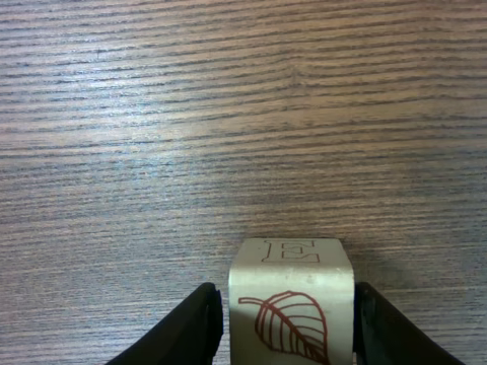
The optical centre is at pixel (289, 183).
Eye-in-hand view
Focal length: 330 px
- how far away is the red leaf drawing from the gripper's fingertips in x, y and z? use inches and camera axes x right, y up, z backward, measuring from the fingertips.
= 0.1, 0.1, 0.7
